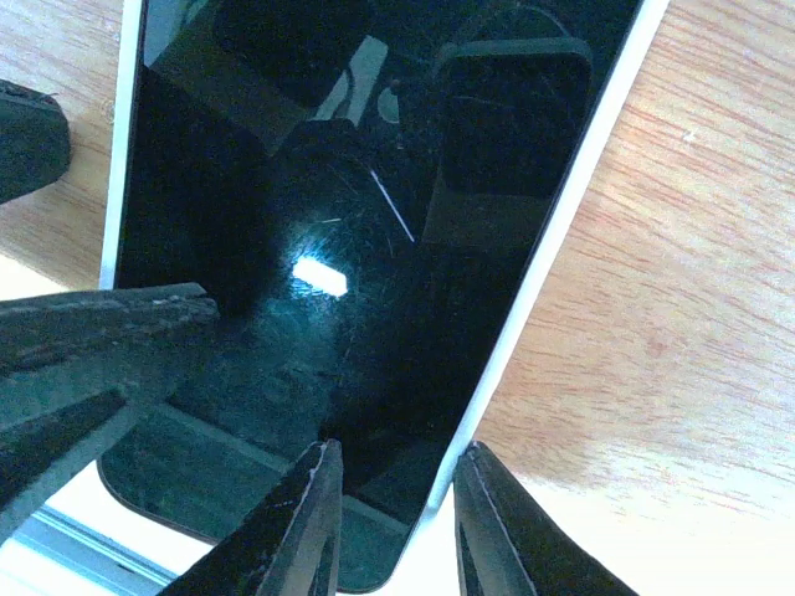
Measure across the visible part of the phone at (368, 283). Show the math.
Actual span ≈ 8.0 cm
Endpoints: (102, 260), (534, 298)
Span in pixels = √((534 - 102)² + (298 - 260)²) = 434 px
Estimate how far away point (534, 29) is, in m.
0.070
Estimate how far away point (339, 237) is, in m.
0.084
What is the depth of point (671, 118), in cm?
7.7
